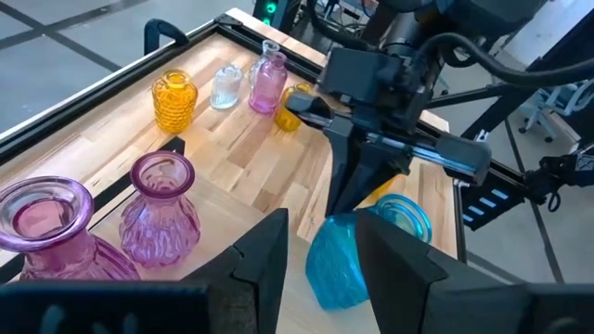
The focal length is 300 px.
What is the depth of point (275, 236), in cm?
8.0
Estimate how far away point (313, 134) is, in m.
0.677
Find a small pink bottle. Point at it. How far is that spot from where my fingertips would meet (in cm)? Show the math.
Where the fingertips would meet: pixel (326, 221), depth ≈ 11.0 cm
Small pink bottle: pixel (269, 79), depth ≈ 61.1 cm
Ahead = object depth − fingertip depth = 61.1 − 11.0 = 50.1 cm
Right of the fingertips ≈ -7.0 cm
Down from the fingertips ≈ -20.2 cm
Straight-line distance = √(ahead² + right² + down²) = √(50.1² + (-7.0)² + (-20.2)²) = 54.5 cm
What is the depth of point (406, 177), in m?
0.699
